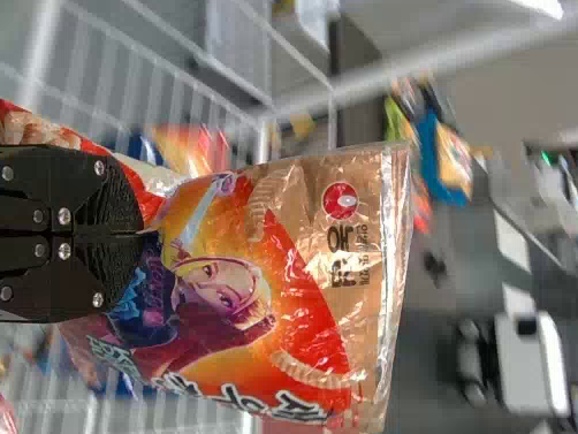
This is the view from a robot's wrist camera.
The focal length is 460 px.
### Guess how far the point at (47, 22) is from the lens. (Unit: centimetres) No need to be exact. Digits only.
34

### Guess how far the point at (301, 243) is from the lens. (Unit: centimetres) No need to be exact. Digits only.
17

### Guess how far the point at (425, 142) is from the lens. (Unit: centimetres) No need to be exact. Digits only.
138

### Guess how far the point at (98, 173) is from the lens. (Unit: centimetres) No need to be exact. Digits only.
15

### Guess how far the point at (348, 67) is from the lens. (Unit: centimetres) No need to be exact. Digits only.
118

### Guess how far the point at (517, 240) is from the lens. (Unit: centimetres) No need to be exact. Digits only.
621

